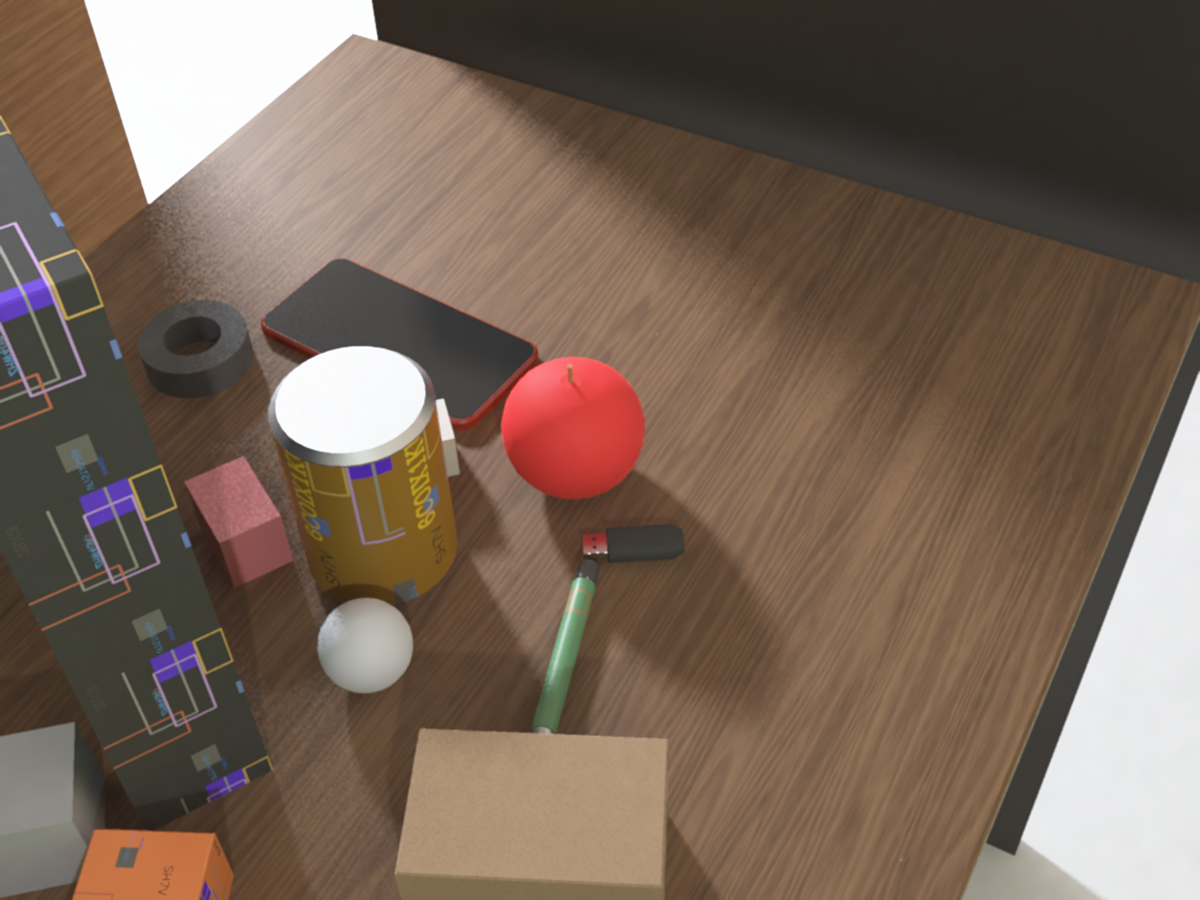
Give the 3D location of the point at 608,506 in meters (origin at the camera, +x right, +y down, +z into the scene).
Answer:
(0.004, 0.029, 0.750)

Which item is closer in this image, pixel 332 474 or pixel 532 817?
pixel 532 817

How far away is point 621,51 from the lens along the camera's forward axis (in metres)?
1.002

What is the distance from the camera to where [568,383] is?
717mm

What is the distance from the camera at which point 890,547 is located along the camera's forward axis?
0.727 m

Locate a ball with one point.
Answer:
(365,645)

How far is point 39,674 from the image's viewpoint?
2.261 ft

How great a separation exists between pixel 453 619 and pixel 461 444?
0.115 meters

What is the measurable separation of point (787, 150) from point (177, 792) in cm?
58.8

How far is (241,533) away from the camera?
699 millimetres

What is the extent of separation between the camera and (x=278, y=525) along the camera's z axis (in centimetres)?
71.0

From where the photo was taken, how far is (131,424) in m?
0.485

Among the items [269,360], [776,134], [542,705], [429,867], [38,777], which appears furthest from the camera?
[776,134]

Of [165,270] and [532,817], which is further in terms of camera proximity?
[165,270]

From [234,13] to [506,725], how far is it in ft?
6.958

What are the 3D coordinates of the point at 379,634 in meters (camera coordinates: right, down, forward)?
(-0.098, 0.082, 0.652)

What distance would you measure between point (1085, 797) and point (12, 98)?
1176 mm

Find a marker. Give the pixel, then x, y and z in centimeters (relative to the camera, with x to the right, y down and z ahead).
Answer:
(566, 649), at (-1.5, 9.2, 67.8)

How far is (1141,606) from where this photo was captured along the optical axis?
5.316ft
